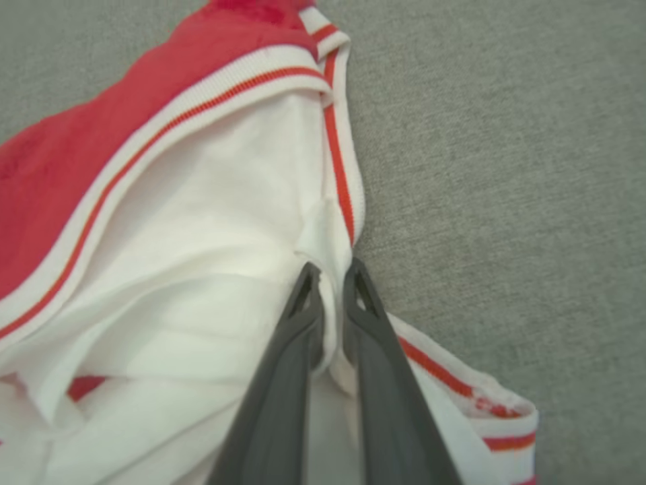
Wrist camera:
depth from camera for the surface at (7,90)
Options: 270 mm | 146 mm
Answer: 146 mm
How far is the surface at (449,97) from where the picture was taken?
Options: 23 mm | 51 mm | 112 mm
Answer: 112 mm
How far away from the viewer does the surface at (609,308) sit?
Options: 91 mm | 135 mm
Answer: 91 mm
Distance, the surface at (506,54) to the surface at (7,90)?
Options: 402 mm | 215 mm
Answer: 215 mm
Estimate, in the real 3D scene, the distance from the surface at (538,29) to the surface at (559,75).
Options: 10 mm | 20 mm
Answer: 20 mm
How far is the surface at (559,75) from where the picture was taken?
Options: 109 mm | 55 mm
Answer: 109 mm
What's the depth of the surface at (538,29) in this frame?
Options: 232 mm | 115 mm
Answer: 115 mm
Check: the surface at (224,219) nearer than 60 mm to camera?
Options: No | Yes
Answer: No
